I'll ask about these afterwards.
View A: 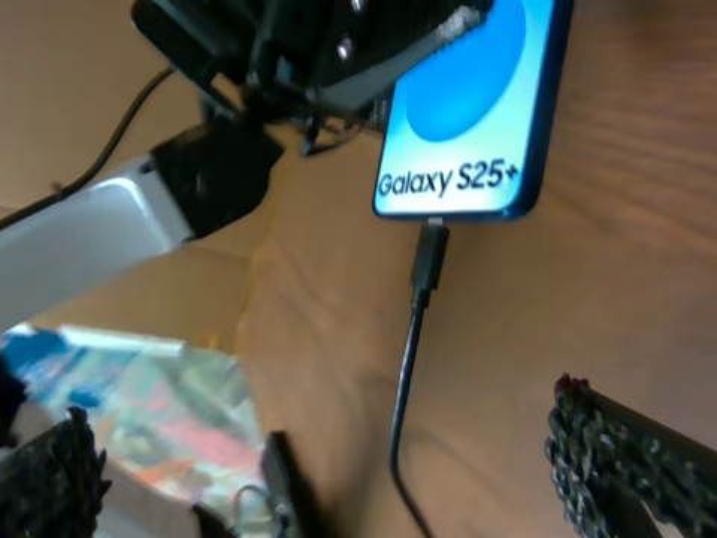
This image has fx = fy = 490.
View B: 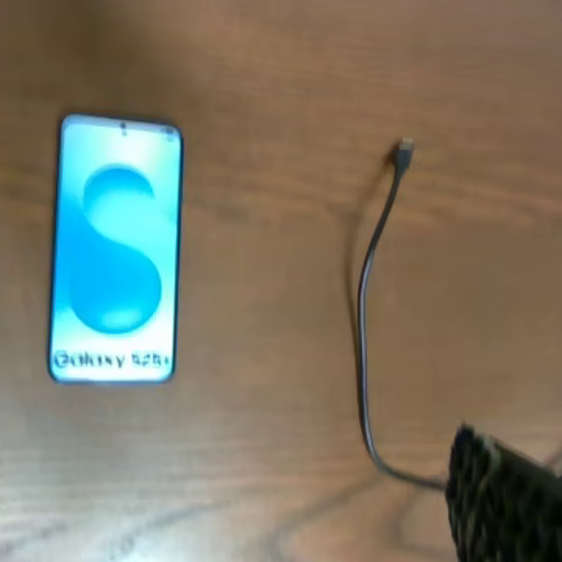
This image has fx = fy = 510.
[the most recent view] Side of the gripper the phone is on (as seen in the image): left
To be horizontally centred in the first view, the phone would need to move left.
